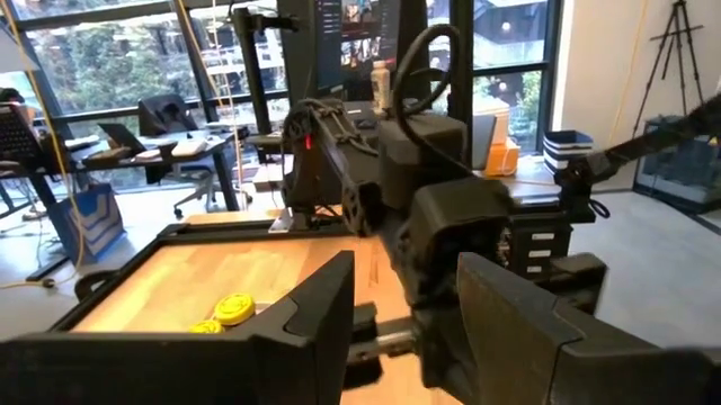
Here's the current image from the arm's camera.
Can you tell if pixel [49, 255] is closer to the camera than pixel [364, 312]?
No
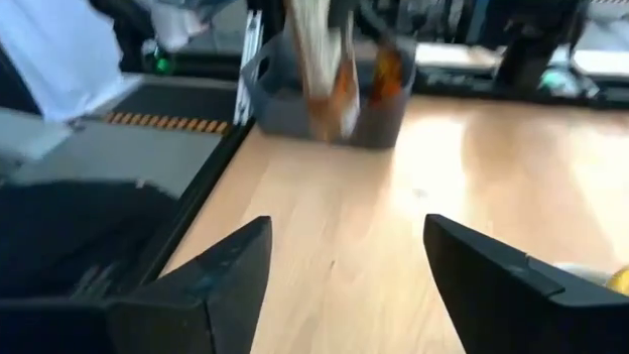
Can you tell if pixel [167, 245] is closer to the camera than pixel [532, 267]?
No
